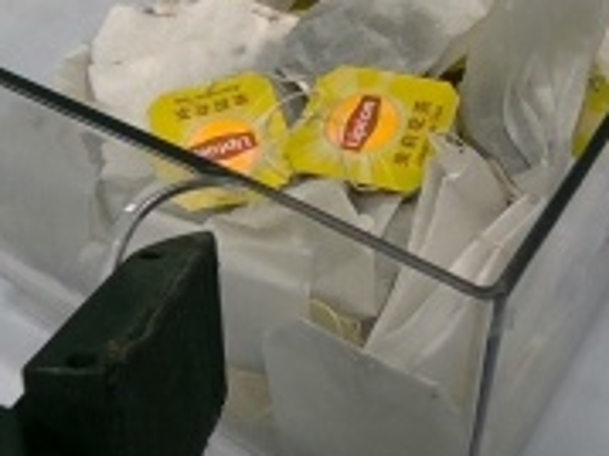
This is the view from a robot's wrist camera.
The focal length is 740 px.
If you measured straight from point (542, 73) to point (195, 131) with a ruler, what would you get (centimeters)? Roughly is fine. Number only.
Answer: 7
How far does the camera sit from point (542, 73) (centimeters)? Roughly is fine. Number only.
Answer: 15
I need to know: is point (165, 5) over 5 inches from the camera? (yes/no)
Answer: yes
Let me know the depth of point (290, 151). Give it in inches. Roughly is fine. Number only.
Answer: 6
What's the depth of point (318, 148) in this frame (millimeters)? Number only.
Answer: 157
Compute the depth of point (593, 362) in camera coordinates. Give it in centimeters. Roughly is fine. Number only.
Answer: 18
